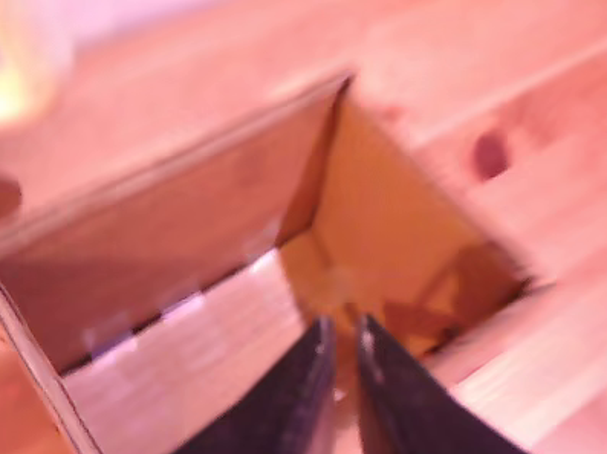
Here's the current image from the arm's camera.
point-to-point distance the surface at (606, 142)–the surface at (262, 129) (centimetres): 31.7
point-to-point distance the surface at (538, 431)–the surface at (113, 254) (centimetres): 24.7
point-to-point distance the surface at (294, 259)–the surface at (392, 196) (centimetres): 11.1
